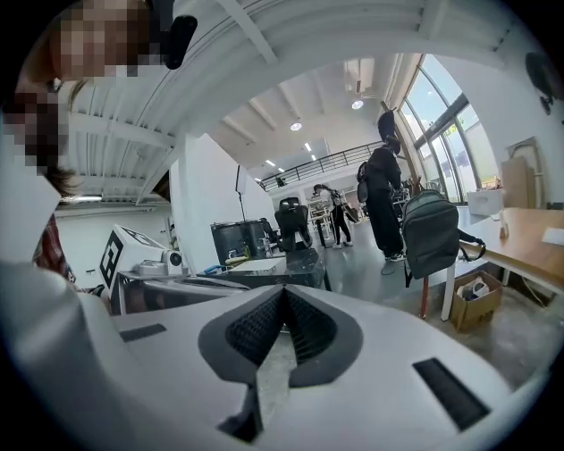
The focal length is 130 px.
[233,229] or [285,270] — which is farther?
[233,229]

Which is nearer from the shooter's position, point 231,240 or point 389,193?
point 389,193

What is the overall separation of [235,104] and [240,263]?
185.8 cm

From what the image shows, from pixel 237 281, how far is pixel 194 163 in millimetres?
1690

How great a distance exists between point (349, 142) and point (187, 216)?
7.089 m

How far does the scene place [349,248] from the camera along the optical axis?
8.487ft

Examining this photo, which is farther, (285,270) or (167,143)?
(167,143)

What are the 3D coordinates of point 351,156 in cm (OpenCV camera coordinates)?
(329.5, -323.9, 547.9)

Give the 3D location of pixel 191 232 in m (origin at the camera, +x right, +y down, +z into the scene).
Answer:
(-1.122, 0.096, 1.497)

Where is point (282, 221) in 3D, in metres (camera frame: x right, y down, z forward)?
(0.000, -0.067, 2.001)

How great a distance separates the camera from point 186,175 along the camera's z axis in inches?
57.14

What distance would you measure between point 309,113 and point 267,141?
2.434 m

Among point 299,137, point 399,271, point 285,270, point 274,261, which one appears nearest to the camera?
point 285,270

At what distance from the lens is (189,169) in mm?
1496

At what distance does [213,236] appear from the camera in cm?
185.1

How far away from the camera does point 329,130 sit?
537.8 cm

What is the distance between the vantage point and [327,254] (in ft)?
8.634

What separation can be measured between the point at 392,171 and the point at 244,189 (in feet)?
6.672

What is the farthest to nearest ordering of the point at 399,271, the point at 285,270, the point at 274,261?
1. the point at 399,271
2. the point at 274,261
3. the point at 285,270

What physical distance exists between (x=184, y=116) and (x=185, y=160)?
67.6cm

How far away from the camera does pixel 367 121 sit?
4812 mm

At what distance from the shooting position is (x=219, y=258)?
1836 millimetres

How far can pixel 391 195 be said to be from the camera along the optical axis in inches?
51.33
